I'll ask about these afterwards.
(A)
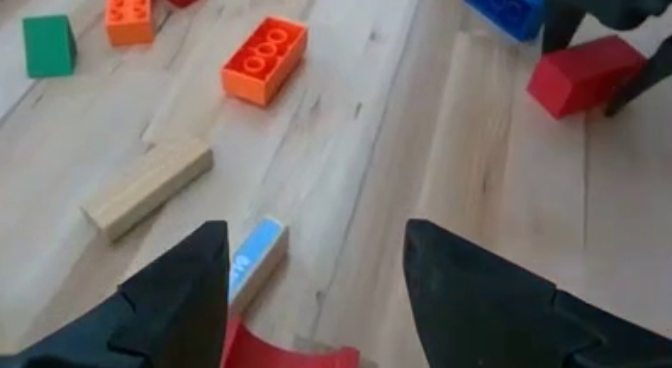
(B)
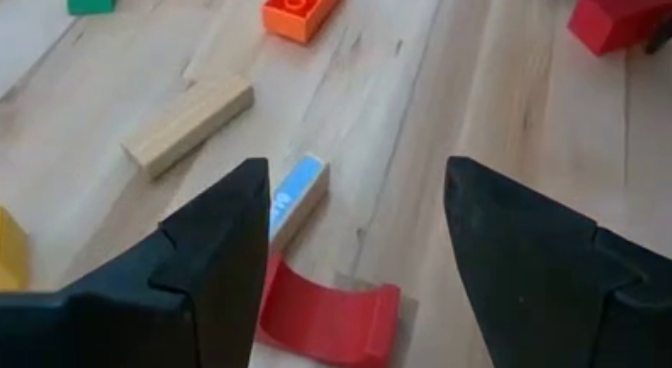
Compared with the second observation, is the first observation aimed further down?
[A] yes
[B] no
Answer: [B] no
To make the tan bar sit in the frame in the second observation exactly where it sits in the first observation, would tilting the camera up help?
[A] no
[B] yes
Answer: [B] yes
